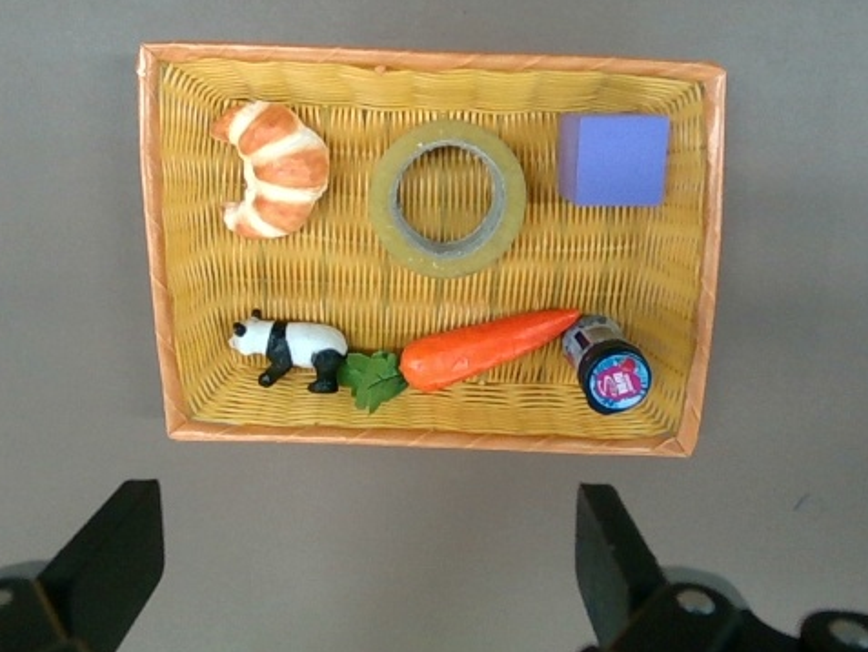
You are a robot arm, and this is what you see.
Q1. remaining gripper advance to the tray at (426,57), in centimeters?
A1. approx. 32.1 cm

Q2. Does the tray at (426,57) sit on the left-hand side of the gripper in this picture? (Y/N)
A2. N

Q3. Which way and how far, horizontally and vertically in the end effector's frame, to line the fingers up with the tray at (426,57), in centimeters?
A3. 1.9 cm to the right, 16.9 cm up

